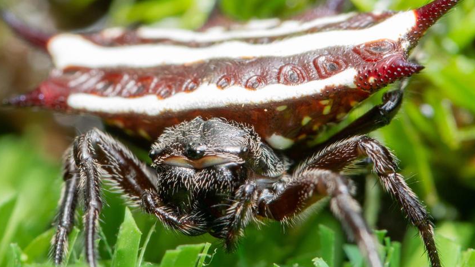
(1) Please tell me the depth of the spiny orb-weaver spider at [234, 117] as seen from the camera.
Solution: 1.0 inches
